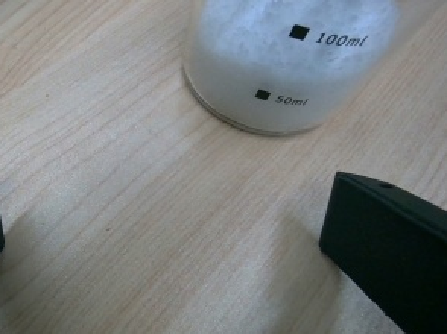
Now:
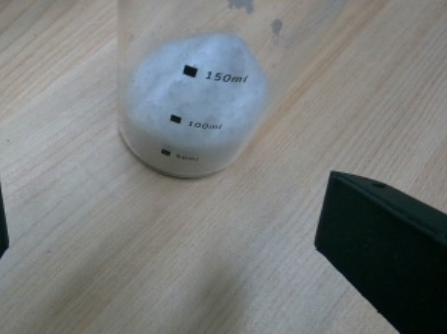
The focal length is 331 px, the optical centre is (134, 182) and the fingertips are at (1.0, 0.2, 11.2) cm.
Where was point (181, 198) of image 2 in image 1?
[272, 160]
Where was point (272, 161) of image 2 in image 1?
[382, 115]
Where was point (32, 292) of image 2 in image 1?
[89, 280]
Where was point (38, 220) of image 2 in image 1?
[92, 190]
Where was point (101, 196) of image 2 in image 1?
[170, 159]
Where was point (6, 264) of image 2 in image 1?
[54, 246]
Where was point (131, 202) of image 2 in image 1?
[209, 166]
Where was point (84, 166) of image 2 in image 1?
[145, 123]
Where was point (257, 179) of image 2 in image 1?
[366, 137]
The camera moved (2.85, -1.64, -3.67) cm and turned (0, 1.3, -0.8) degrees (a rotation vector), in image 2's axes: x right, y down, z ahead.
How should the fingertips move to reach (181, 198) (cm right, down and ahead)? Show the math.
In image 1: (272, 160)
Lens distortion: small
Without the rotation = (272, 160) rotated by (0, -1.3, 0.8) degrees = (264, 162)
Parallax in x = 264 - 181 = 83 px
Pixels from centre = 264 - 134 = 130 px
Depth = (focal length × move right - pixels from centre × move ahead) / parallax = (331 × 2.85 - 130 × (-3.67)) / 83 = (943.35 - (-477.1)) / 83 = 1420.45 / 83 = 17.1 cm
Right of the camera = (x - centre x) × depth / focal length = (181 - 134) × 17.1 / 331 = 2.4 cm
Down from the camera = (y - centre y) × depth / focal length = (198 - 182) × 17.1 / 331 = 0.8 cm
From the fingertips = (right, down, depth) - fingertips = (2.4, 0.8, 17.1) - (1.0, 0.2, 11.2) = (1.4, 0.6, 5.9) cm
Would the fingertips close on that exact spot? no
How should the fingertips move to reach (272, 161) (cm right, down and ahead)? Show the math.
In image 1: (382, 115)
Lens distortion: small
Without the rotation = (382, 115) rotated by (0, -1.3, 0.8) degrees = (371, 119)
Parallax in x = 371 - 272 = 99 px
Pixels from centre = 371 - 134 = 237 px
Depth = (focal length × move right - pixels from centre × move ahead) / parallax = (331 × 2.85 - 237 × (-3.67)) / 99 = (943.35 - (-869.79)) / 99 = 1813.14 / 99 = 18.3 cm
Right of the camera = (x - centre x) × depth / focal length = (272 - 134) × 18.3 / 331 = 7.6 cm
Down from the camera = (y - centre y) × depth / focal length = (161 - 182) × 18.3 / 331 = -1.2 cm
From the fingertips = (right, down, depth) - fingertips = (7.6, -1.2, 18.3) - (1.0, 0.2, 11.2) = (6.6, -1.4, 7.1) cm
Would the fingertips close on that exact spot? no
